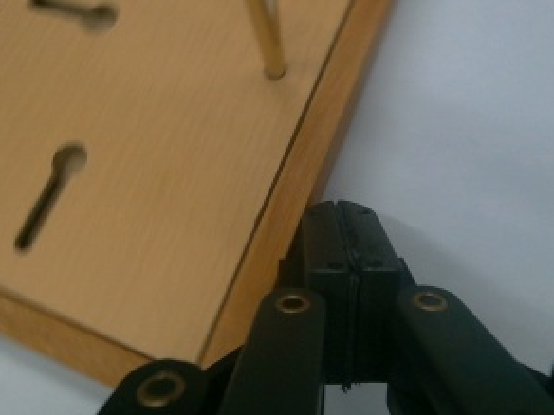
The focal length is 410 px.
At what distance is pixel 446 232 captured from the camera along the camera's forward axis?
126 millimetres

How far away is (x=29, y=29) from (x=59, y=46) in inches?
0.67

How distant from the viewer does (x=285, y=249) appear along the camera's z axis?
0.101 m

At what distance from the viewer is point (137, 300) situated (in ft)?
0.338

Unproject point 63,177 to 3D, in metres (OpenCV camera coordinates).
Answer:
(-0.061, -0.009, 0.121)

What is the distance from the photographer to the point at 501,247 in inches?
4.83

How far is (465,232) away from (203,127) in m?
0.086

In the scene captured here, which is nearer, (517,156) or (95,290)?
(95,290)

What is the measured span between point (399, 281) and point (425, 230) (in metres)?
0.059

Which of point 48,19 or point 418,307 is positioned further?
point 48,19

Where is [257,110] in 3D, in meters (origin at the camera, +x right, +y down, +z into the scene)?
(-0.006, -0.028, 0.121)

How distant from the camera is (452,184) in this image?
13.0 centimetres

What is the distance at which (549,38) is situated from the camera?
141 mm

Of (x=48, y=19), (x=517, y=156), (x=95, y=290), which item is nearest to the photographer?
(x=95, y=290)

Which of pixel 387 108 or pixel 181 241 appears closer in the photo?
pixel 181 241

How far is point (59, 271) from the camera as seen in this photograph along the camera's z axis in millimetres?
108

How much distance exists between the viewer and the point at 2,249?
0.112 meters

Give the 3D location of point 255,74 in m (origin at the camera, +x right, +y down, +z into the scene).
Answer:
(-0.007, -0.041, 0.126)

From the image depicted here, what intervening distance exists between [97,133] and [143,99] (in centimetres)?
1.7

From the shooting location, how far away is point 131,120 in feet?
0.418

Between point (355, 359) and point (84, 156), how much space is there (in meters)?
0.096

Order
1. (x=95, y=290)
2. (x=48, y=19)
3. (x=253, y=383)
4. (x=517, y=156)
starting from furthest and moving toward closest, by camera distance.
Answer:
(x=48, y=19) → (x=517, y=156) → (x=95, y=290) → (x=253, y=383)

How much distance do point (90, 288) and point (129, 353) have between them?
0.019m
